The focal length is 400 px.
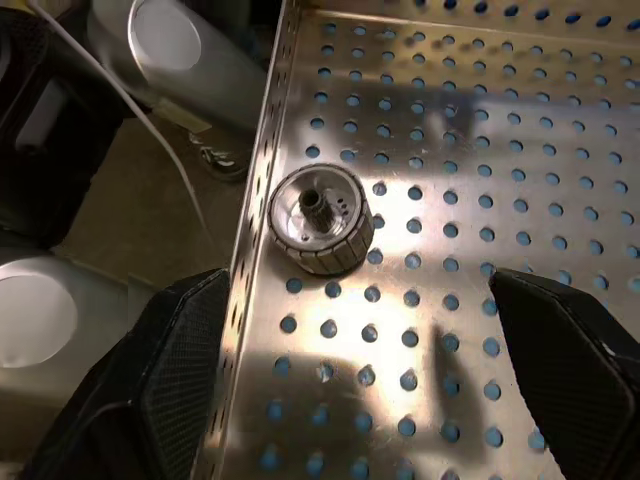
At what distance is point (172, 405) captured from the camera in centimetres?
6.6

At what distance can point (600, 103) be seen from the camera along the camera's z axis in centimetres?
17.4

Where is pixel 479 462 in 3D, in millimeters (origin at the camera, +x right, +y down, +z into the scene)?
(50, 68, 121)

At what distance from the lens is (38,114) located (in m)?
0.25

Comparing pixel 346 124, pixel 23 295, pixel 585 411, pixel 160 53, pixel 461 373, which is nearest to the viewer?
pixel 585 411

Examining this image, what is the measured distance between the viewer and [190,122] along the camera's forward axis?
382 mm

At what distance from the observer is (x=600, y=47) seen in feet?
0.60

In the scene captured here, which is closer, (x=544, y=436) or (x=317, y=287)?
(x=544, y=436)

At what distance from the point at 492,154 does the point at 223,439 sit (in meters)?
0.15

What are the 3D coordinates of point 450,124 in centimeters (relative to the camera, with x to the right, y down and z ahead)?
(5.8, -5.1, 17.0)

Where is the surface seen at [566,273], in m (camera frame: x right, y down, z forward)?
(0.093, 0.011, 0.146)

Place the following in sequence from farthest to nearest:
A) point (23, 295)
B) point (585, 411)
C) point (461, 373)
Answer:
point (23, 295) → point (461, 373) → point (585, 411)

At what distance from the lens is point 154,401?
6.1 cm

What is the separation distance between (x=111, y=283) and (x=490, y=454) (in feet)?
0.85

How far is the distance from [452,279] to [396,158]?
5.5 centimetres

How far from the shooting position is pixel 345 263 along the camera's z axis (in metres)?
0.14

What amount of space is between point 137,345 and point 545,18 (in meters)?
0.22

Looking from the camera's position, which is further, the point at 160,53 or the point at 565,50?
the point at 160,53

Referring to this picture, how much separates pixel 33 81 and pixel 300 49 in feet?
0.60

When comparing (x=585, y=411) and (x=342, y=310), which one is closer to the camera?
(x=585, y=411)

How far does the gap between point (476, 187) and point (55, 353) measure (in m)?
0.25

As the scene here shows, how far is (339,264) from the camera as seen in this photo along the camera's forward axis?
13.4cm

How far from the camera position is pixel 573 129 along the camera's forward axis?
0.17 metres
